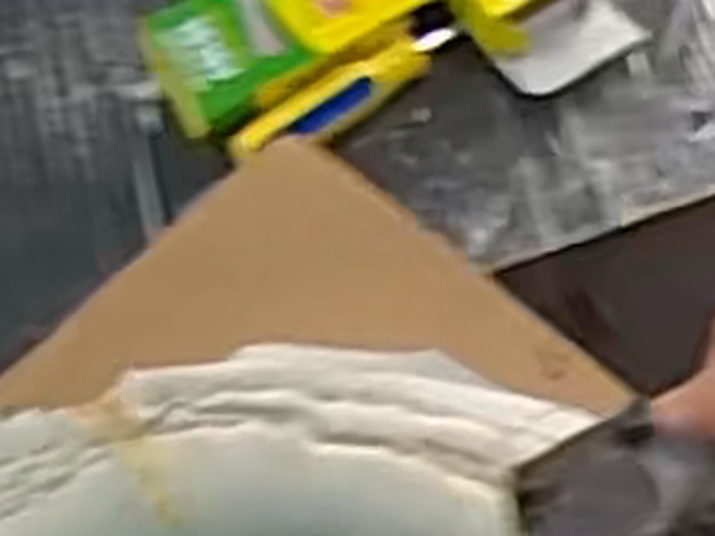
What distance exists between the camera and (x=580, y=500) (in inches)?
15.04

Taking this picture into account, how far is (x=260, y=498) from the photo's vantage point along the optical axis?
55.4cm

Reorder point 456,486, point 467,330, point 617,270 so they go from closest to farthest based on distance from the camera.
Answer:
point 456,486 < point 467,330 < point 617,270

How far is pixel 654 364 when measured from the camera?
0.971m

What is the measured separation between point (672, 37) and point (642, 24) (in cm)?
1.8

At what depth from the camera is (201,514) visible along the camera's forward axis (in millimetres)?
554

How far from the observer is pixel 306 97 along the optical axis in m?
0.930

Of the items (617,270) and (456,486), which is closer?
(456,486)

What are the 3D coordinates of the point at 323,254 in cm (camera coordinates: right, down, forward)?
(-1.3, -0.5, 65.5)

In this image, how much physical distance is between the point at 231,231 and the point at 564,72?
32.8 cm

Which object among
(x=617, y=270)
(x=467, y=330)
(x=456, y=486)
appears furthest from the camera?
(x=617, y=270)

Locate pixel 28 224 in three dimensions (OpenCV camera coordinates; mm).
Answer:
(-173, -23, 940)

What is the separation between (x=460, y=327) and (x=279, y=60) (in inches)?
12.87

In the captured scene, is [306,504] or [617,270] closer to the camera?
[306,504]

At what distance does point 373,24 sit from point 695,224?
0.669ft

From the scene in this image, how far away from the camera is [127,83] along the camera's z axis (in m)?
0.965

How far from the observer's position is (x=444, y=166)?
930 mm

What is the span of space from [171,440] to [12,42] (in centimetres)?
47.4

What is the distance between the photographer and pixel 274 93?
92.6 cm

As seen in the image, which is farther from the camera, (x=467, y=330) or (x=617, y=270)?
(x=617, y=270)

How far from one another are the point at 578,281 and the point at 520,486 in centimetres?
56.2

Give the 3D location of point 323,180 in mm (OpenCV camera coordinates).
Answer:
(-13, -33, 668)

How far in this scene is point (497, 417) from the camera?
565 mm
